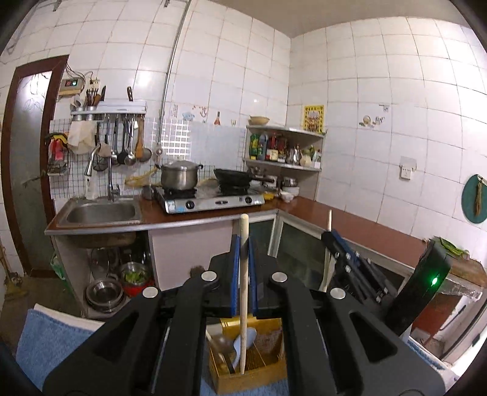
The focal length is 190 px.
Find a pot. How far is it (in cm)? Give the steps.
Pixel: (180, 175)
Opposite edges: (181, 160), (181, 190)
Apparent size = 190 - 160 = 30 px
Actual size ≈ 18.3 cm
Distance from the camera = focal length * actual size / apparent size = 190 * 18.3 / 30 = 115.9 cm
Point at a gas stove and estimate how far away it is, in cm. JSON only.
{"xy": [203, 198], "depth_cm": 111.9}
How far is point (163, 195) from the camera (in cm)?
106.7
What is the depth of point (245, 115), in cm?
170.0
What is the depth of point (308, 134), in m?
1.549
